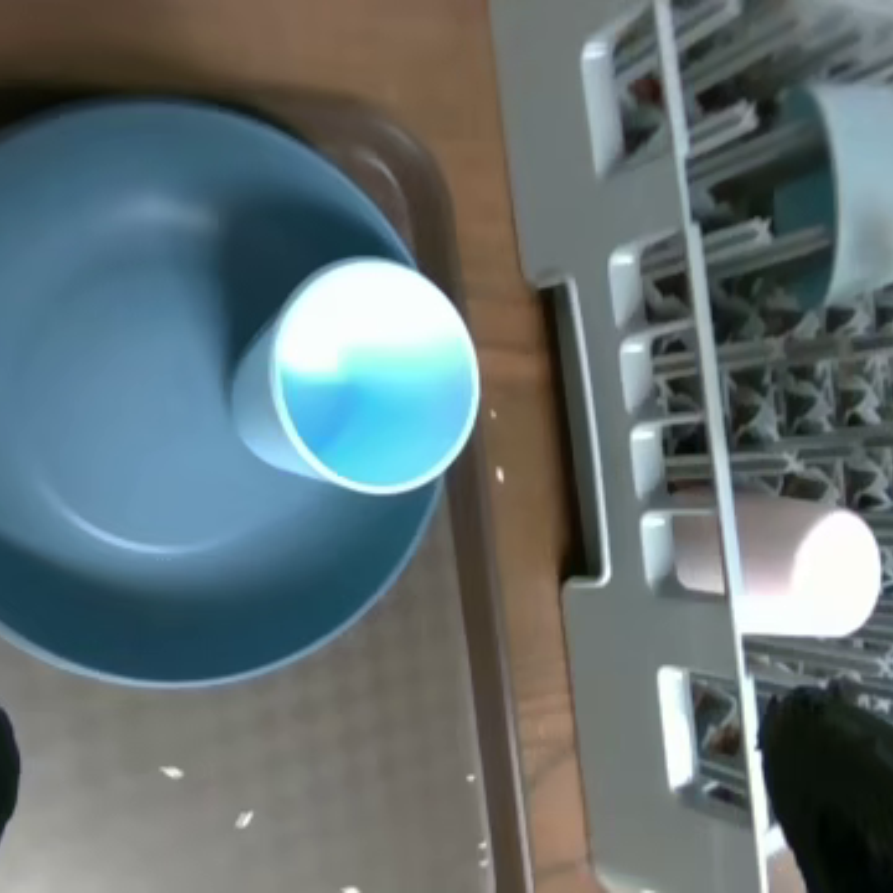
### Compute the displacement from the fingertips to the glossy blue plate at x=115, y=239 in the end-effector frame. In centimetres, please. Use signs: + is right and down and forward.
(-10.4, -0.7, 24.5)

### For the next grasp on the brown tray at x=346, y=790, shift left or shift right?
left

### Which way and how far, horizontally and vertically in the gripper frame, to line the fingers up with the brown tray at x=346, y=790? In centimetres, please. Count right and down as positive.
(-1.6, 21.5)

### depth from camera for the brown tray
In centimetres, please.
34.9

